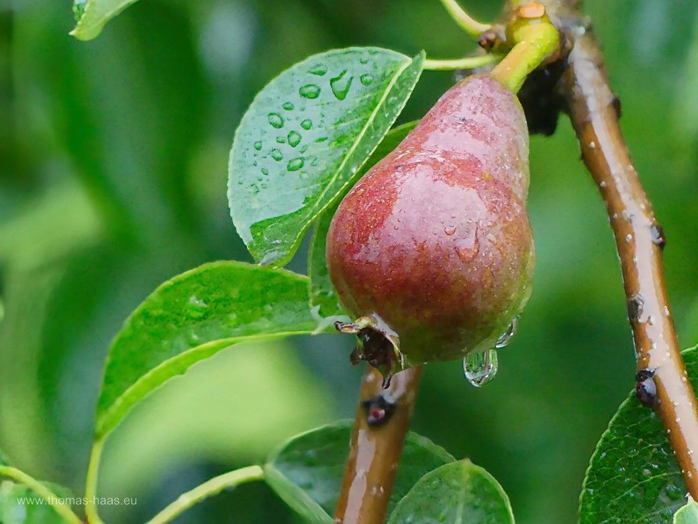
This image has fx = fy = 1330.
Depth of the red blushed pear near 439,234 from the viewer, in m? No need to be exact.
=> Around 0.21 meters
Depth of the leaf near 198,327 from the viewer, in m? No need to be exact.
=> Around 0.27 meters
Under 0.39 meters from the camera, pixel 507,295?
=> Yes
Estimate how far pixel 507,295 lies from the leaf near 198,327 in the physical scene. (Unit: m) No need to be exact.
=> Around 0.08 meters
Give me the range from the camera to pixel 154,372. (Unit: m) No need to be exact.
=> Around 0.27 meters
